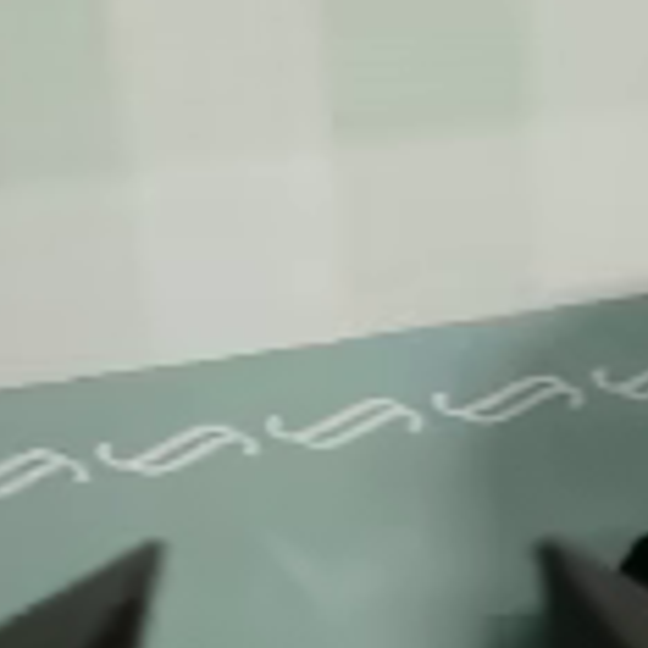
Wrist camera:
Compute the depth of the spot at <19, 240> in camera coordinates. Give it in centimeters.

Depth: 26.6 centimeters.

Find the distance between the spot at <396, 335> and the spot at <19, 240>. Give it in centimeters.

Around 8.4 centimeters.

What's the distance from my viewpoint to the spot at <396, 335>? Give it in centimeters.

Maybe 28.4 centimeters.

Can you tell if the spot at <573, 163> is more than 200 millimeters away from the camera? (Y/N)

Y.

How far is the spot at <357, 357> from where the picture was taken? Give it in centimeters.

Depth: 28.5 centimeters.

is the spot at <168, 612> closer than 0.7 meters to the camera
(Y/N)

Y.

